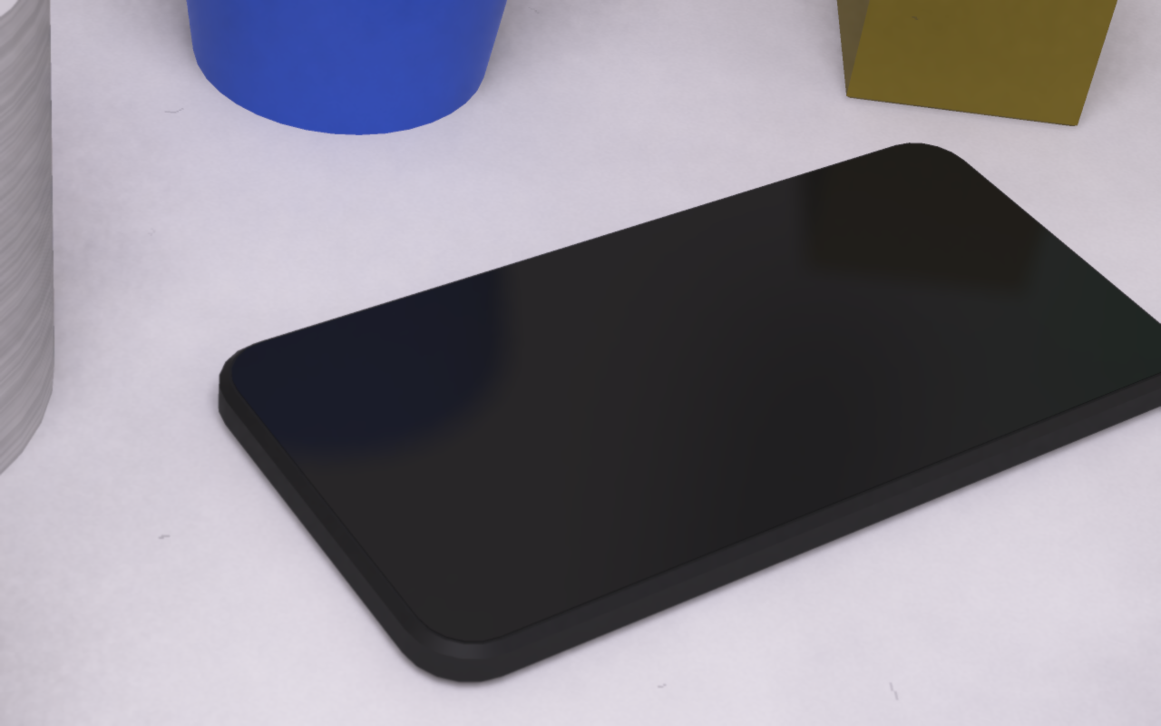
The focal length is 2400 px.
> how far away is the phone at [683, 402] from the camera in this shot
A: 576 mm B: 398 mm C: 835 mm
B
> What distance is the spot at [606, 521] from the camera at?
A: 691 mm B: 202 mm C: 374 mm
C
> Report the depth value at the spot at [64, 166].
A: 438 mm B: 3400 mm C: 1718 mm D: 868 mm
A
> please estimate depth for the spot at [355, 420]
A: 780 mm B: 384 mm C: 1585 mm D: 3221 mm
B
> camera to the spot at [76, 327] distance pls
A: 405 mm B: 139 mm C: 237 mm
A
